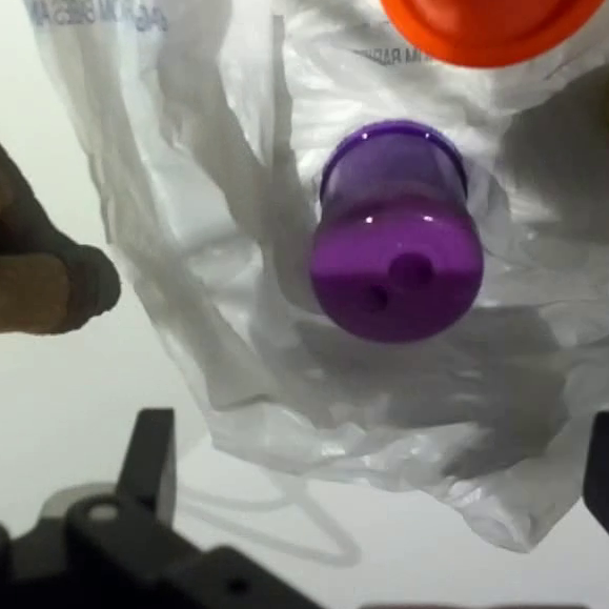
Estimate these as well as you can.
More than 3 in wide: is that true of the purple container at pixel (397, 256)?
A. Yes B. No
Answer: B.
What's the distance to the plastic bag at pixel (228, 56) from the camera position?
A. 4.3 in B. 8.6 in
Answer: B.
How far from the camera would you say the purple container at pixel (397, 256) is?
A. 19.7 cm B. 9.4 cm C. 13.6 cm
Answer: A.
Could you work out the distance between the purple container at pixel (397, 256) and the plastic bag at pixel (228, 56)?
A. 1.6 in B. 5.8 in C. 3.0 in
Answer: C.
